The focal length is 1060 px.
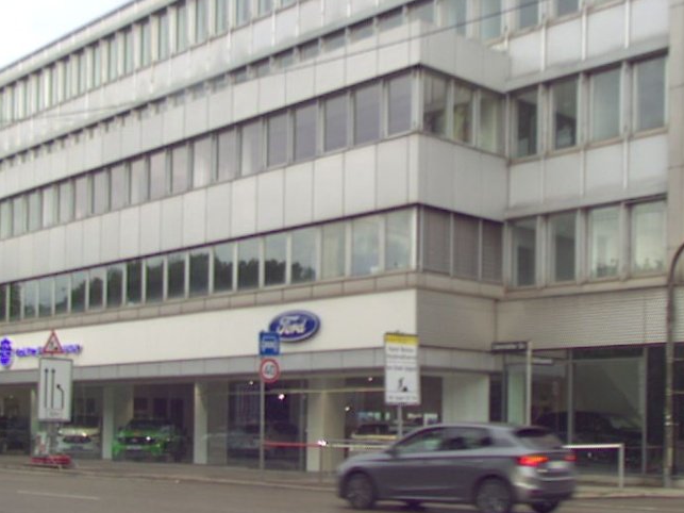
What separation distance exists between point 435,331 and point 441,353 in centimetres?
60

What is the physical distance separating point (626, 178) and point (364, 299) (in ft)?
23.8

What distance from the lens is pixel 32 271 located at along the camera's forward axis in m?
41.8

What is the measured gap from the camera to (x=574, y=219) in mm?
30318

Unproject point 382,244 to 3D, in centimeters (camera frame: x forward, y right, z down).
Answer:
(3227, 116, -31)

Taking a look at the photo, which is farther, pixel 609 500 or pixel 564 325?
pixel 564 325

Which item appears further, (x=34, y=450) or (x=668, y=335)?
(x=34, y=450)

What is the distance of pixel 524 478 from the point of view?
50.9 ft

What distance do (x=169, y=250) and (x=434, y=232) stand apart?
10.7 m

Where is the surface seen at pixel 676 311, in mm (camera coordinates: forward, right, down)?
(25926, 7905, 1309)

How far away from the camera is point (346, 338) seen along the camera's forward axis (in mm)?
28992

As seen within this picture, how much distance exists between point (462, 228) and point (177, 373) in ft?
36.3

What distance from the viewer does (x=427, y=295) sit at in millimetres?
27634

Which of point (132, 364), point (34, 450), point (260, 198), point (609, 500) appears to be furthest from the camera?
point (34, 450)

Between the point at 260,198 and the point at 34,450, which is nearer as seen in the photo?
the point at 260,198

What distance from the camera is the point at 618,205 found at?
28108mm

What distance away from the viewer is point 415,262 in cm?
2798

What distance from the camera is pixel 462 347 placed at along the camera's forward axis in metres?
28.5

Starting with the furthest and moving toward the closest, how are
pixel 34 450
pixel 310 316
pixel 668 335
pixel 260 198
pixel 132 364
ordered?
1. pixel 34 450
2. pixel 132 364
3. pixel 260 198
4. pixel 310 316
5. pixel 668 335

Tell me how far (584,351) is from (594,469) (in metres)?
12.6

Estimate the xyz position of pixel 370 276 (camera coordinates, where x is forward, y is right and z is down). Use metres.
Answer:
(28.83, 0.75, 0.55)

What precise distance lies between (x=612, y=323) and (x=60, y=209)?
78.5 feet

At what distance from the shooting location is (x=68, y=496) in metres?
20.1
